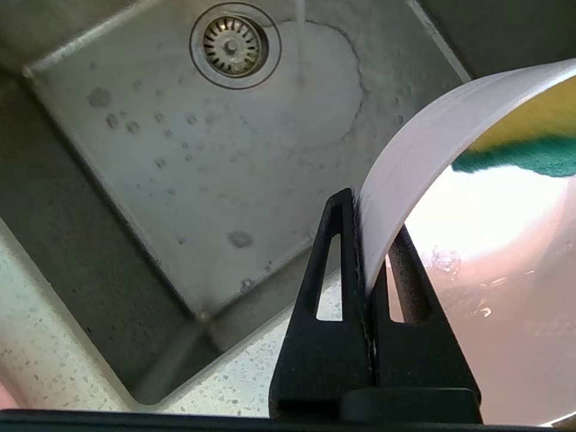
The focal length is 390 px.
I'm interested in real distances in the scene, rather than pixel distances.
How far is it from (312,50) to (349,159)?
15.2 centimetres

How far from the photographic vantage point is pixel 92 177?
485 mm

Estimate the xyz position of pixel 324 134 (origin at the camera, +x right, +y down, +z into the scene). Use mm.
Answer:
(49, -106, 510)

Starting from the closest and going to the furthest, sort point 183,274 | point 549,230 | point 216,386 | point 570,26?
1. point 549,230
2. point 216,386
3. point 570,26
4. point 183,274

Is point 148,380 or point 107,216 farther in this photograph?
point 107,216

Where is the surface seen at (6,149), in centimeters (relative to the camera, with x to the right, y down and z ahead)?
(-24.3, -5.8, 35.7)

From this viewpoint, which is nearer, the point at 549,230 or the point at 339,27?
the point at 549,230

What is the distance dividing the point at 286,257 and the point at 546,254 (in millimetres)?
347

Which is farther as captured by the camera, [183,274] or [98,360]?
[183,274]

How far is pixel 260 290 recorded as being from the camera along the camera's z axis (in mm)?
484

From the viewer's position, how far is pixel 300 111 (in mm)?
511

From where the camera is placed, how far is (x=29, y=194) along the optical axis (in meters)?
0.341

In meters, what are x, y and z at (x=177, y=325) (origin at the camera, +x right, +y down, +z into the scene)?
(-0.118, 0.119, 0.431)

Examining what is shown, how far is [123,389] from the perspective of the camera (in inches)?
10.80

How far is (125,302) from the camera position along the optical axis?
0.367m

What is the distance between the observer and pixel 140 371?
0.308 meters

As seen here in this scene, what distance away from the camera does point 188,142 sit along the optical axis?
501mm

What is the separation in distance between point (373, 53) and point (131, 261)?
15.72 inches

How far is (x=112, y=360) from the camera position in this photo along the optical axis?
28.7cm

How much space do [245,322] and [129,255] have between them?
152 millimetres

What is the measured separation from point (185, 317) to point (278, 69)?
33.2 cm

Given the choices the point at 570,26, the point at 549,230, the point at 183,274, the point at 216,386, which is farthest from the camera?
the point at 183,274

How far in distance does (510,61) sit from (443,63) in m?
0.085
